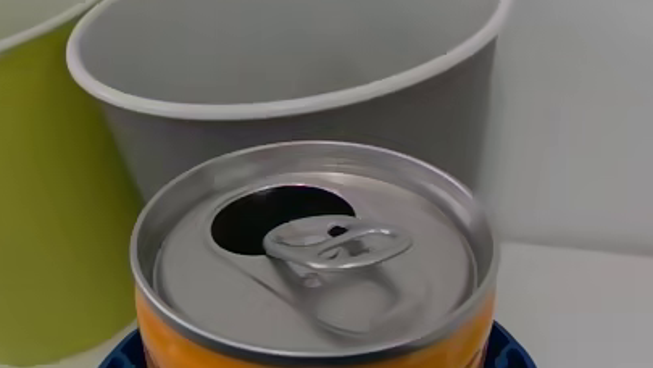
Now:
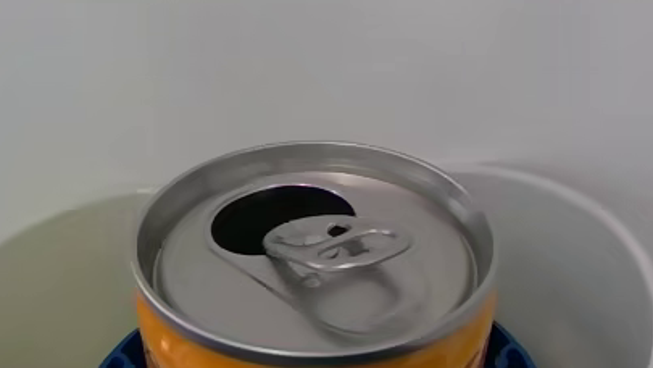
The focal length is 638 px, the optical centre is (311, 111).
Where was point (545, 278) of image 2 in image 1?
[428, 48]
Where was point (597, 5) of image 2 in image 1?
out of view
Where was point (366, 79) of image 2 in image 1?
out of view
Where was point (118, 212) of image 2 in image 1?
out of view
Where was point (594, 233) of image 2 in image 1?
out of view
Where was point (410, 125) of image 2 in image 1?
out of view
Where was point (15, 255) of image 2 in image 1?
out of view
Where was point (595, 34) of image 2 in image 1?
out of view
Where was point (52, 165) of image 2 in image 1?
out of view
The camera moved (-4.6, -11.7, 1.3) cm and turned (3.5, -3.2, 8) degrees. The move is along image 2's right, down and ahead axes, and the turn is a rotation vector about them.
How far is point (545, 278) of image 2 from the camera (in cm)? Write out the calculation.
Match in image 1: (428, 48)
Lens distortion: small
With the camera's turn undone = (428, 48) rotated by (-3.5, 3.2, -8) degrees = (457, 68)
Parallax in y = 68 - 278 = -210 px
Pixels from centre = 68 - 111 = -43 px
Depth = (focal length * move down - pixels from centre * move ahead) / parallax = (638 * (-11.7) - (-43) * 1.3) / (-210) = (-7464.6 - (-55.9)) / (-210) = -7408.7 / (-210) = 35.3 cm
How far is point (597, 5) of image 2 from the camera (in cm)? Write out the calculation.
Match in image 1: out of view, so can't triangulate
Estimated depth ~ 30.6 cm
